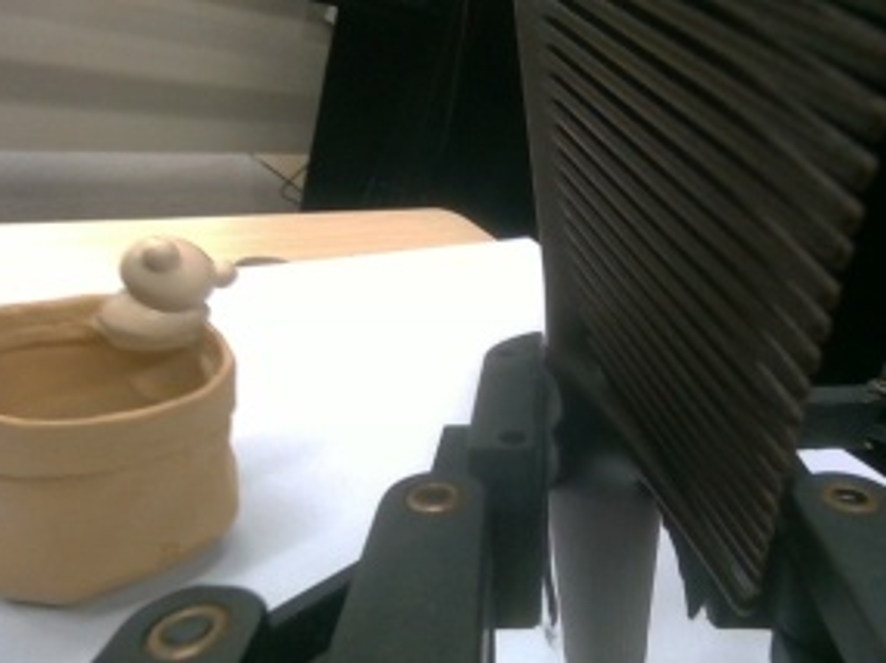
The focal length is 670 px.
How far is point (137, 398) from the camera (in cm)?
24.2
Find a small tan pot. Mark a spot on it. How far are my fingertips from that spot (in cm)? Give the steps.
Where the fingertips would meet: pixel (601, 389), depth ≈ 11.2 cm
Small tan pot: pixel (88, 472), depth ≈ 18.3 cm
Ahead = object depth - fingertip depth = 18.3 - 11.2 = 7.1 cm
Right of the fingertips ≈ -13.4 cm
Down from the fingertips ≈ 2.7 cm
Straight-line distance = √(ahead² + right² + down²) = √(7.1² + (-13.4)² + 2.7²) = 15.4 cm
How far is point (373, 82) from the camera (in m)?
1.27
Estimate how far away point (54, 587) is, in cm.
20.0
